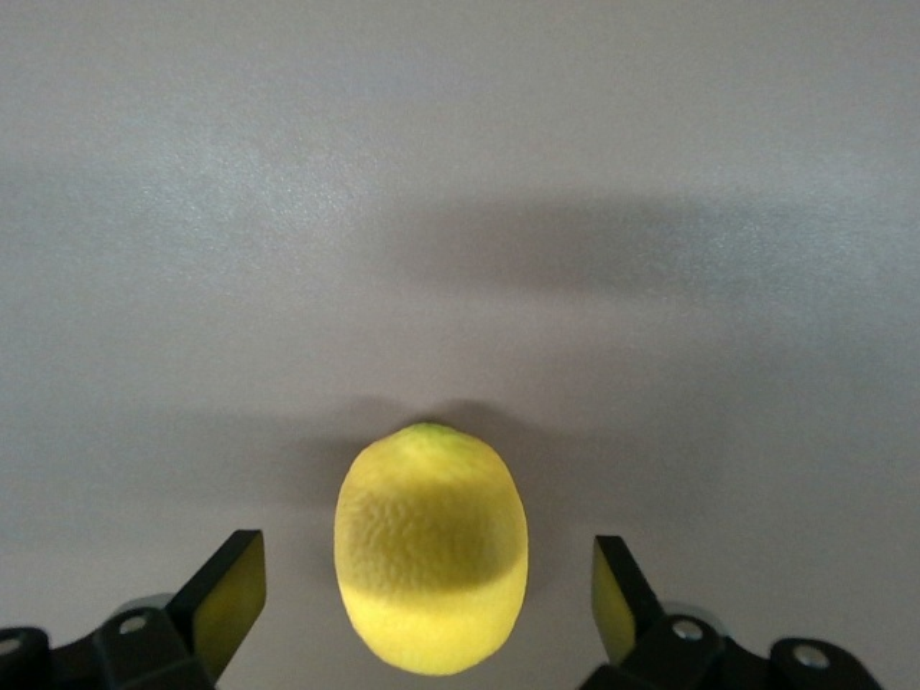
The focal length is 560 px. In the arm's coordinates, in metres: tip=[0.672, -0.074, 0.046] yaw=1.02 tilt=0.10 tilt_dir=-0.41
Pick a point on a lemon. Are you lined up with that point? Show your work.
Lemon: pixel (431, 548)
Where the gripper would land: (429, 561)
Error right in the picture: about 0.001 m
Error up in the picture: about 0.008 m
Picture right, in the arm's axes = (cos(yaw), sin(yaw)) = (cos(1.02), sin(1.02)) = (0.523, 0.852)
Picture up, in the arm's axes = (-sin(yaw), cos(yaw)) = (-0.852, 0.523)
Move = error right * picture right + error up * picture up = 0.001 * (0.523, 0.852) + 0.008 * (-0.852, 0.523) = (-0.006, 0.005) m
Target = tip + move = (0.672, -0.074) + (-0.006, 0.005) = (0.666, -0.069) m
Distance to move = sqrt((-0.006)^2 + 0.005^2) = 0.008 m
Lined up (within 0.02 m)? 0.008 < 0.02, so yes
